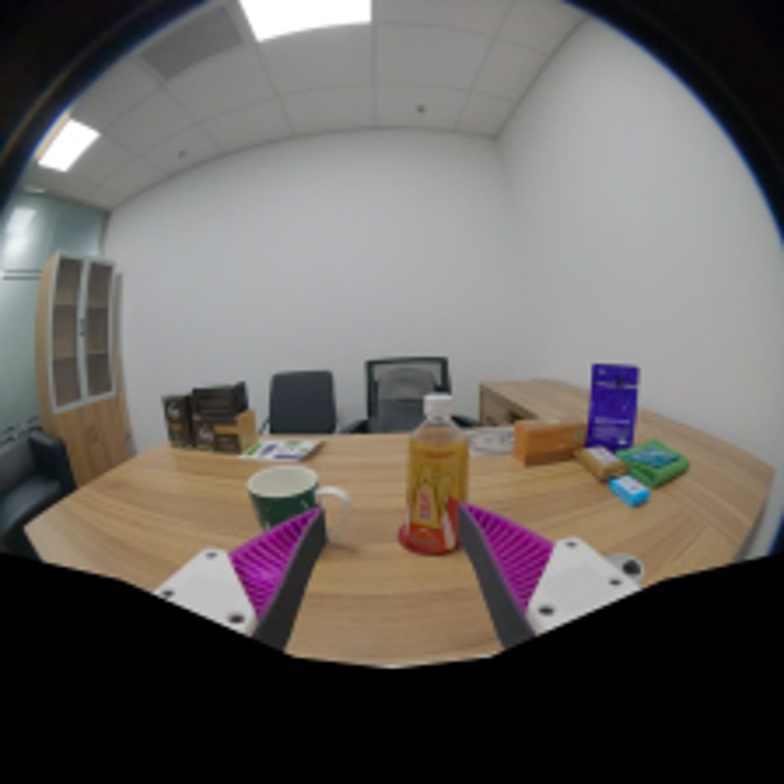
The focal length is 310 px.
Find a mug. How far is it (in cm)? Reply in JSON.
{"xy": [288, 484], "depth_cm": 36.3}
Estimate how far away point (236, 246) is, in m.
1.618
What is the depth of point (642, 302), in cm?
79.2
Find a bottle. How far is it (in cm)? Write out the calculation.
Position in the image: (435, 488)
Edges: (410, 472), (466, 478)
Size in pixels = √((466 - 410)² + (478 - 472)²) = 56 px
Real size ≈ 5.9 cm
Distance from the camera = focal length · real size / size in pixels = 310 · 5.9 / 56 = 32.7 cm
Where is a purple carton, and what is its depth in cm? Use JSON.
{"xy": [614, 386], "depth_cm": 52.7}
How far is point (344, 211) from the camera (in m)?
1.636
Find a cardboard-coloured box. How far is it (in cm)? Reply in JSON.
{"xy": [537, 442], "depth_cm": 54.0}
